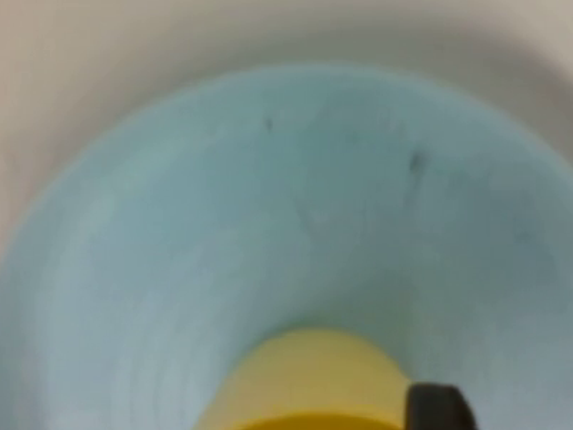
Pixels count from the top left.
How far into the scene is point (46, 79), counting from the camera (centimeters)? 24.2 cm
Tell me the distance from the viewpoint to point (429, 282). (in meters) 0.242 m
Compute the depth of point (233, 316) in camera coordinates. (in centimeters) 24.6 cm
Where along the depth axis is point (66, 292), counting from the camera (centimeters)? 24.7 cm
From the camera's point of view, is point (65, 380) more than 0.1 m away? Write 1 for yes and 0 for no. 1
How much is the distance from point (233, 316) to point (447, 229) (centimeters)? 6.5 cm
